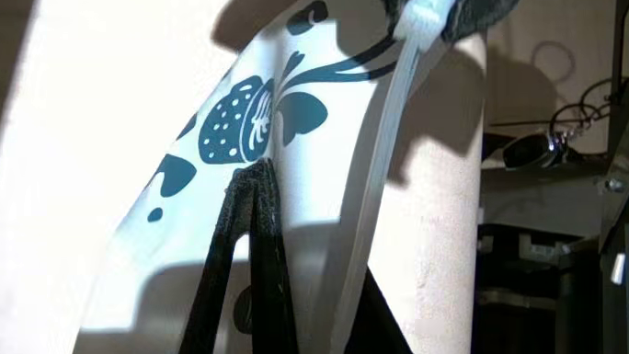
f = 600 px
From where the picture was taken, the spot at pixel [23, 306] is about 21.2 centimeters away.
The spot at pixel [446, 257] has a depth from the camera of 25.2 centimeters.
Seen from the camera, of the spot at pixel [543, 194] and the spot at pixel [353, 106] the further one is the spot at pixel [543, 194].
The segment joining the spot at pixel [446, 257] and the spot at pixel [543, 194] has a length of 63.8 centimeters.
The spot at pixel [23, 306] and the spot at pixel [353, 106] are 16.9 centimeters apart.
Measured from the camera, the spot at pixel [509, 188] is 83.5 centimeters away.
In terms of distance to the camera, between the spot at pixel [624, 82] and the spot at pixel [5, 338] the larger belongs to the spot at pixel [624, 82].
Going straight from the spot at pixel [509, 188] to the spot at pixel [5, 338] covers 72.9 centimeters.
